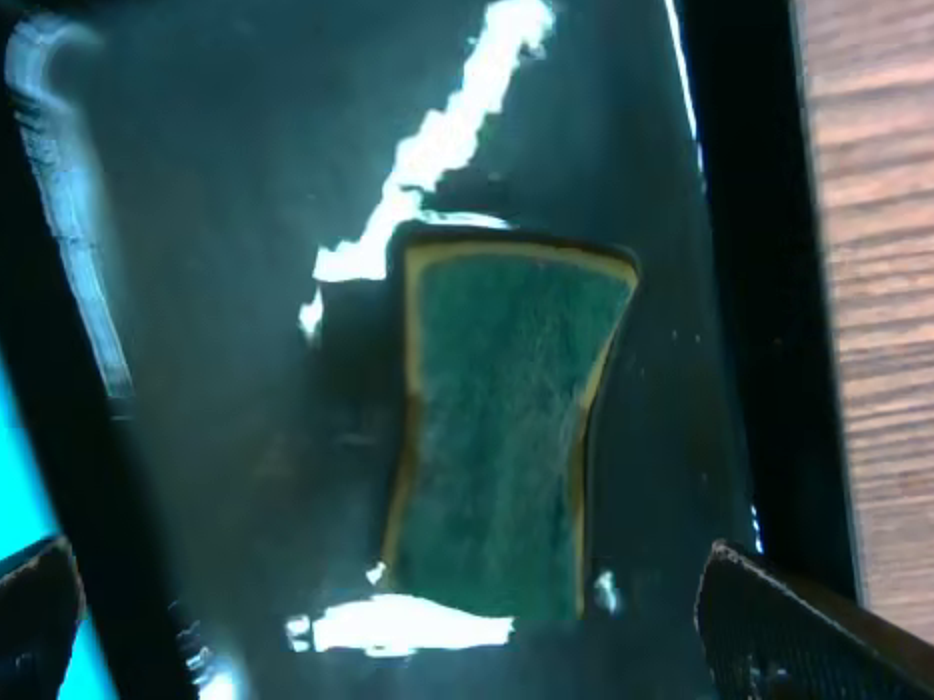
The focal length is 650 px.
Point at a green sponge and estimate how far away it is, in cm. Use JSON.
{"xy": [515, 301], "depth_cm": 16.4}
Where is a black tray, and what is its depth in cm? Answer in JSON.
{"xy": [247, 93], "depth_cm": 17.4}
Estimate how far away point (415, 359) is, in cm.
17.5
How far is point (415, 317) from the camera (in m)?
0.173
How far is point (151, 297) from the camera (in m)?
0.190
